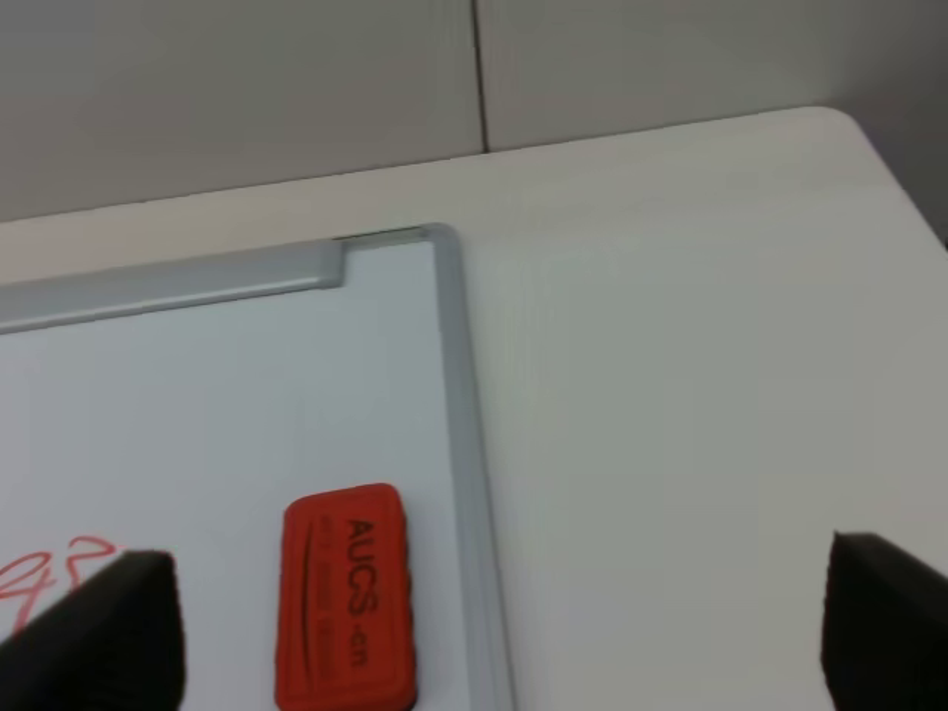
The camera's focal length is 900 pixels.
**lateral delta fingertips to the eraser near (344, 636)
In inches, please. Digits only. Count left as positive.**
+2.0

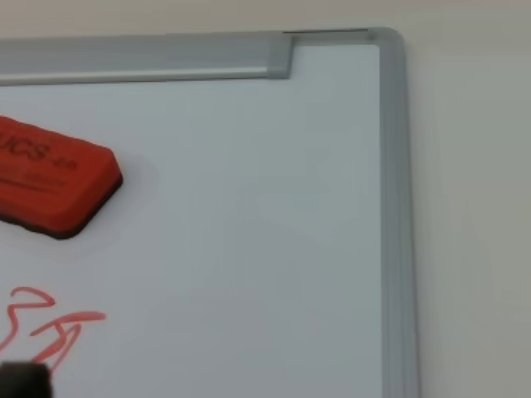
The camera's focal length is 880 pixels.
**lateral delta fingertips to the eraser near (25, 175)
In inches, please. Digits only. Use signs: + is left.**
+6.8

